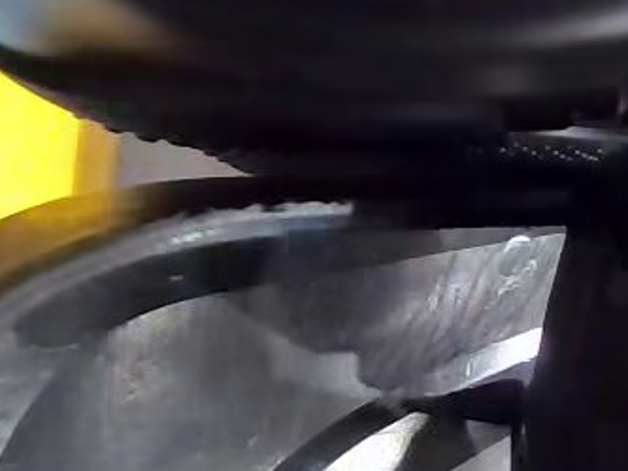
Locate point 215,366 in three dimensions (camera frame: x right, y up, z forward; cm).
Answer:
(-1.4, -2.0, 8.8)

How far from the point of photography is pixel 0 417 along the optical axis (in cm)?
7.8

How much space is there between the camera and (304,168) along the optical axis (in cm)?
7.4

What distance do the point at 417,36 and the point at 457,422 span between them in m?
0.078

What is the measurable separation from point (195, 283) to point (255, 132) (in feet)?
0.080

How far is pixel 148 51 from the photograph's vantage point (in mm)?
56

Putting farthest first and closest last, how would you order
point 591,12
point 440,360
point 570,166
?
1. point 440,360
2. point 570,166
3. point 591,12

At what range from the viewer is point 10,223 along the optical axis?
0.078m

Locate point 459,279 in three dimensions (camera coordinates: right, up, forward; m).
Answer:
(0.024, -0.007, 0.090)

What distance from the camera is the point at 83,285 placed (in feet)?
0.238

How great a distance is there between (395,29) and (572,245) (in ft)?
0.118

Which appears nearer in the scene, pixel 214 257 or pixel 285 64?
pixel 285 64

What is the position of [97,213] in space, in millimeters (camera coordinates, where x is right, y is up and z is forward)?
(-25, 2, 74)

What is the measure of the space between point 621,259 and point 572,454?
0.088 ft

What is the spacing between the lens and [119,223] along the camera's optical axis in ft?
0.235

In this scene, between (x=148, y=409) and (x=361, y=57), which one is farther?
(x=148, y=409)

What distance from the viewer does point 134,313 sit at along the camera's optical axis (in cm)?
8.0

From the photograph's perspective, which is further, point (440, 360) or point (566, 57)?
point (440, 360)

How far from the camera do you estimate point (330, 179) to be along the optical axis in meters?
0.073

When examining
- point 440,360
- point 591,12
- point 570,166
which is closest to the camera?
point 591,12

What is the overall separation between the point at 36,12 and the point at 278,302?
1.77 inches

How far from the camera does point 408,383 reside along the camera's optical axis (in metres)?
0.097
